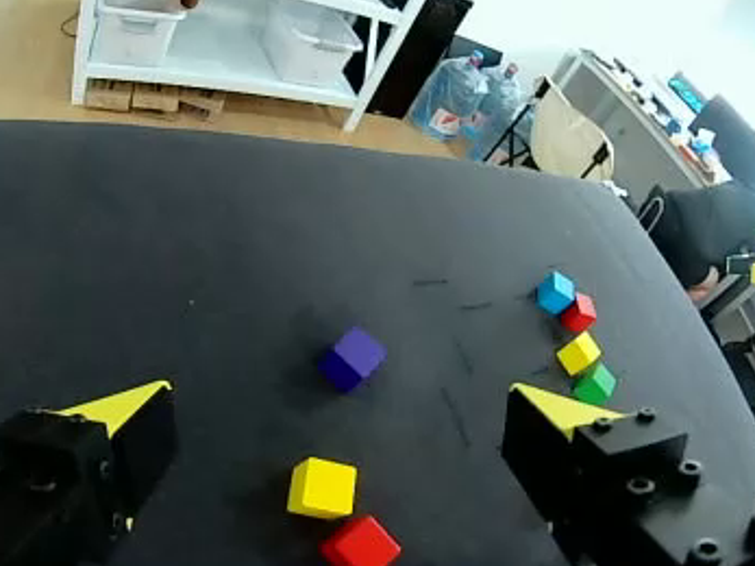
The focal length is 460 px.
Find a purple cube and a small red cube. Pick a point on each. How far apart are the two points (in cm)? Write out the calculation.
Purple cube: at (357, 353), depth ≈ 30.0 cm
Small red cube: at (357, 549), depth ≈ 20.6 cm
Gap across the image ≈ 9.2 cm
Depth gap = 30.0 - 20.6 = 9.4 cm
Total distance = sqrt(gap across the image^2 + depth gap^2) = sqrt(9.2^2 + 9.4^2) = 13.2 cm
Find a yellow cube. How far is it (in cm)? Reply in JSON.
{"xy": [325, 484], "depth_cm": 22.7}
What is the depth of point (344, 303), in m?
0.364
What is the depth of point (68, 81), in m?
1.434
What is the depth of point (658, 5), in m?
2.538
